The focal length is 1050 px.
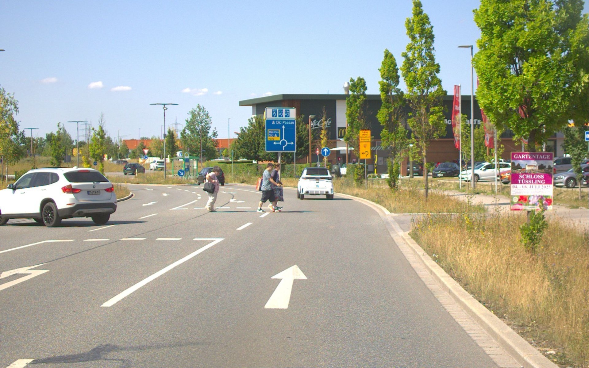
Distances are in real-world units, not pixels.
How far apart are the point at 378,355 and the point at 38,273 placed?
7580 millimetres

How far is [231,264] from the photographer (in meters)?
16.1

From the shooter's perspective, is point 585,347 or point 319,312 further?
point 319,312

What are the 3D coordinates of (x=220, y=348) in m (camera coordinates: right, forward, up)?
(-0.59, 8.59, -1.37)

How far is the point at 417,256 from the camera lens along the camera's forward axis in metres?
17.9

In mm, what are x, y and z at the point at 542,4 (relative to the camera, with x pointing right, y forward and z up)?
(3540, 14871, 2466)

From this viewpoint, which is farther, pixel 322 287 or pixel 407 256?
pixel 407 256

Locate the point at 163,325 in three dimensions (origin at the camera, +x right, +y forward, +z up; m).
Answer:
(-1.22, 9.93, -1.36)

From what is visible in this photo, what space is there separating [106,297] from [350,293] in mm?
2866

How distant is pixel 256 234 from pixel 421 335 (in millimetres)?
13843

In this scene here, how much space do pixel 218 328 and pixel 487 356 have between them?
263cm

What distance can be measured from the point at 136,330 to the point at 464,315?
3383 millimetres

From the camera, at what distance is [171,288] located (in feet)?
42.3

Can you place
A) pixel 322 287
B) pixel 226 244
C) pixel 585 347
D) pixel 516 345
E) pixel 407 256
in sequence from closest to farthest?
pixel 585 347 → pixel 516 345 → pixel 322 287 → pixel 407 256 → pixel 226 244

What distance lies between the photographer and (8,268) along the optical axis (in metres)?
15.6

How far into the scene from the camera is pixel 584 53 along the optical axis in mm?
14625

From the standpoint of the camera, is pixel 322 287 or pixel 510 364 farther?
pixel 322 287

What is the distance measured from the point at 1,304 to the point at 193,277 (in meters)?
3.27

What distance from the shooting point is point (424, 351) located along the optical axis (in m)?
8.62

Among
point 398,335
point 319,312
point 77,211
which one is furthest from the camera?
point 77,211

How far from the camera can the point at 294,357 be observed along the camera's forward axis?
8.32m

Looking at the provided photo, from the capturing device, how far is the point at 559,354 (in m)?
8.01

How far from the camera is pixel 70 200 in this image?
27081mm
